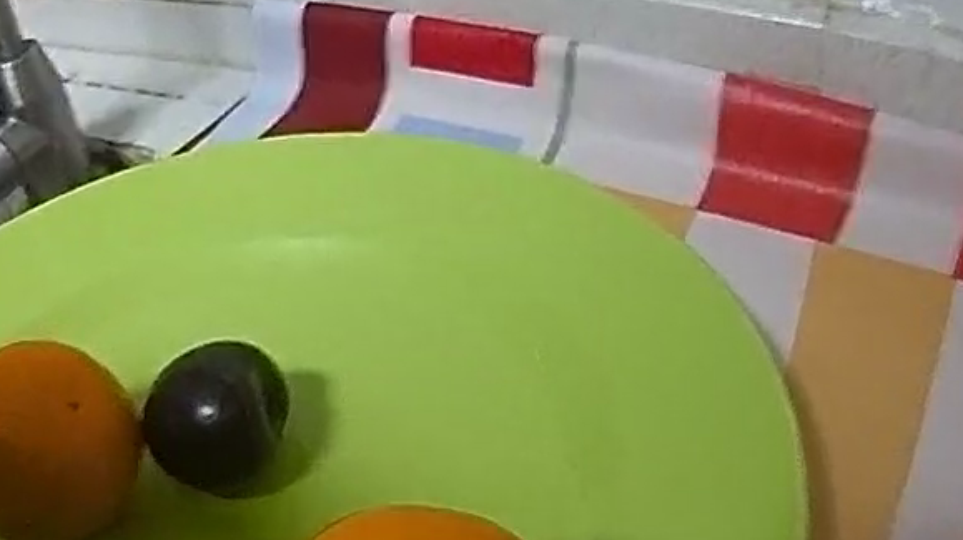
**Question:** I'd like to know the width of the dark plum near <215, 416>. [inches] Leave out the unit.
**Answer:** 1.1

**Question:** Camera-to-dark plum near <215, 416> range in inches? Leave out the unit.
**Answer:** 7.5

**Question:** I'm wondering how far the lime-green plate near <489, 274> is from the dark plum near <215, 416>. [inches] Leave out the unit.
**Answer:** 2.9

